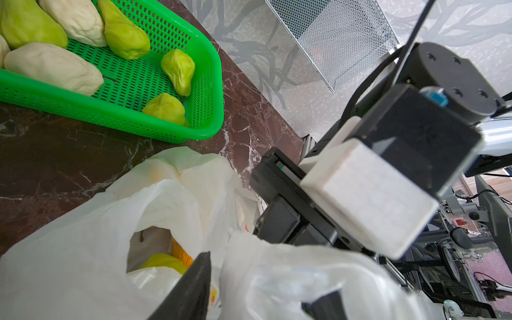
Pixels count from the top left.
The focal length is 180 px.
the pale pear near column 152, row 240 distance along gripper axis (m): 0.133
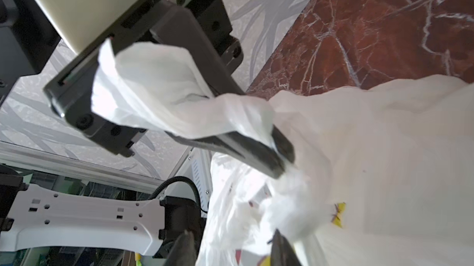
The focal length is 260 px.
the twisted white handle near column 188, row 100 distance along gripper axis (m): 0.027
